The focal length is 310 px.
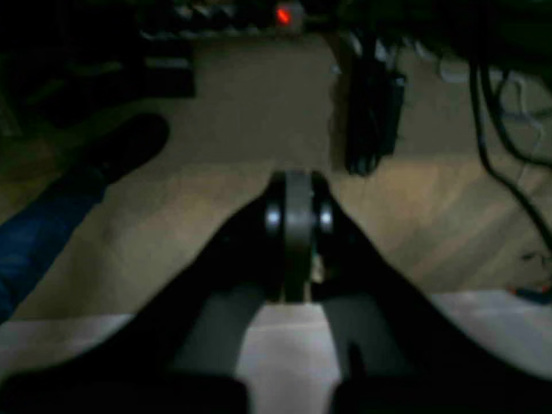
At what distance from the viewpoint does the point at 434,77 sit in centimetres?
67.9

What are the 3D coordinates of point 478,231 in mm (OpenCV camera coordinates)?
(601, 73, 896)

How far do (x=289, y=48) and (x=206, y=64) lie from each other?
0.183m

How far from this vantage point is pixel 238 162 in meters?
0.800

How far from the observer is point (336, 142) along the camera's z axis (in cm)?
76.7

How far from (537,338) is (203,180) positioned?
1.069 meters

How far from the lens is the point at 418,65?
66.6 centimetres

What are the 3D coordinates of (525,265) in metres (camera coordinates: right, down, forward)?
(0.807, 0.190, 0.961)

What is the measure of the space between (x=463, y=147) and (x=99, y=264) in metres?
1.085

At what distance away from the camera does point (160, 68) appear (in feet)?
2.206

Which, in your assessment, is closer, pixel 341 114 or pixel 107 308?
pixel 341 114

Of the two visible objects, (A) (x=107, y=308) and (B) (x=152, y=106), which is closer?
(B) (x=152, y=106)

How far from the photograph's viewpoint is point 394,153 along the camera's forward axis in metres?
0.775

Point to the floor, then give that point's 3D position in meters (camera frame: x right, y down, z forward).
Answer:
(238,114), at (-0.085, -0.216, 0.738)

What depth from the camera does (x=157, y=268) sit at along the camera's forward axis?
3.243ft

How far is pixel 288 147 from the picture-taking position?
0.775 metres

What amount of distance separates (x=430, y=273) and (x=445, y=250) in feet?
0.330
